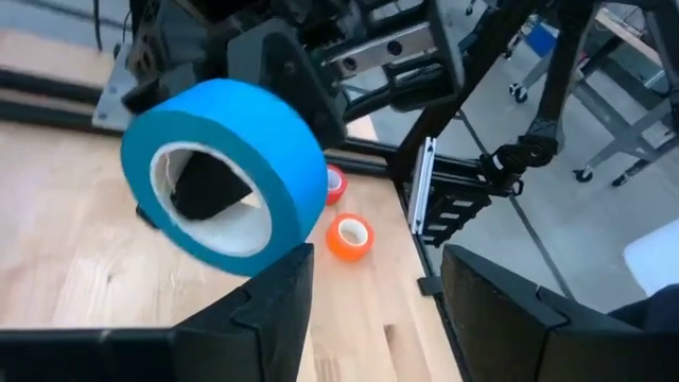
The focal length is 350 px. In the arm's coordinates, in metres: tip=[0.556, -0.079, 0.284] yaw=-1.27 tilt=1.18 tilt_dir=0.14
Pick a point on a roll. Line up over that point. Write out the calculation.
Roll: at (222, 174)
Going straight down, the gripper lands: below the picture
Error right in the picture: about -0.053 m
Error up in the picture: about 0.023 m
Picture right, in the arm's axes = (cos(yaw), sin(yaw)) = (cos(-1.27), sin(-1.27)) = (0.296, -0.955)
Picture up, in the arm's axes = (-sin(yaw), cos(yaw)) = (0.955, 0.296)
Move = error right * picture right + error up * picture up = -0.053 * (0.296, -0.955) + 0.023 * (0.955, 0.296) = (0.006, 0.057) m
Goal = tip + move = (0.556, -0.079) + (0.006, 0.057) = (0.562, -0.022) m
Distance to move = sqrt(0.006^2 + 0.057^2) = 0.057 m
Lined up before moving (within 0.02 m)? 0.057 >= 0.02, so no
